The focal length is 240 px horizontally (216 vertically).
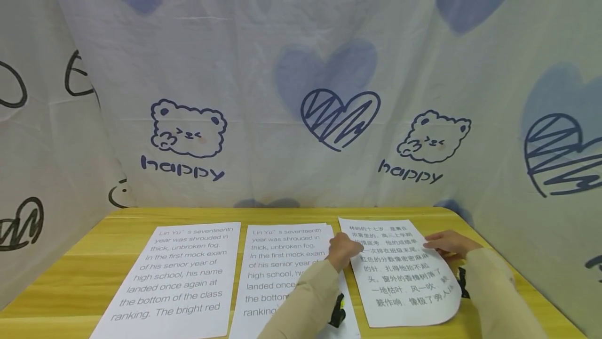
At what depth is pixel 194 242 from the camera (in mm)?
568

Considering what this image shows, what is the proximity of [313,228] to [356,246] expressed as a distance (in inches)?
6.68

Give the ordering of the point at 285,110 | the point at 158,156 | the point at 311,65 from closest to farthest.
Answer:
the point at 311,65 < the point at 285,110 < the point at 158,156

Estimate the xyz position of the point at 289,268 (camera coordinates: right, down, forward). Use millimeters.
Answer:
(-30, 237, 510)

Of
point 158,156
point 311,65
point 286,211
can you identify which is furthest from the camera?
point 286,211

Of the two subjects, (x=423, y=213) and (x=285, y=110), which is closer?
(x=285, y=110)

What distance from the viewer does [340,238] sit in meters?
0.48

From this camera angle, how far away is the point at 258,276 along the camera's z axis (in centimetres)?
48.8

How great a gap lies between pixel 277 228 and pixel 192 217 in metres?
0.24

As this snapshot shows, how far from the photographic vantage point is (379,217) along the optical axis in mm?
684

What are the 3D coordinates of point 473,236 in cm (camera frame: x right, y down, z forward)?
(46.9, 20.1, 64.9)

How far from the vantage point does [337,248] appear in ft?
1.39

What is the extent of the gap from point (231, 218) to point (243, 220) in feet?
0.13

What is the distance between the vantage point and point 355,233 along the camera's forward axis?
2.043 ft

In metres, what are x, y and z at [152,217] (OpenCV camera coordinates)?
(-0.412, 0.144, 0.650)

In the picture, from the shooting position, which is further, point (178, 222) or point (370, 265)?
point (178, 222)

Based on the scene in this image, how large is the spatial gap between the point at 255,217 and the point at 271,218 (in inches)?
1.78

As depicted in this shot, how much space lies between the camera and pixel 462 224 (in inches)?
26.89

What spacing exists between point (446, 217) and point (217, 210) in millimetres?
681

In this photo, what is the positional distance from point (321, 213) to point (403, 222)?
23.4 centimetres

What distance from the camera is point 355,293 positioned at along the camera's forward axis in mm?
460

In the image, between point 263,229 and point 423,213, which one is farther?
point 423,213

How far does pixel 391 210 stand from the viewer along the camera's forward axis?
72.5 cm
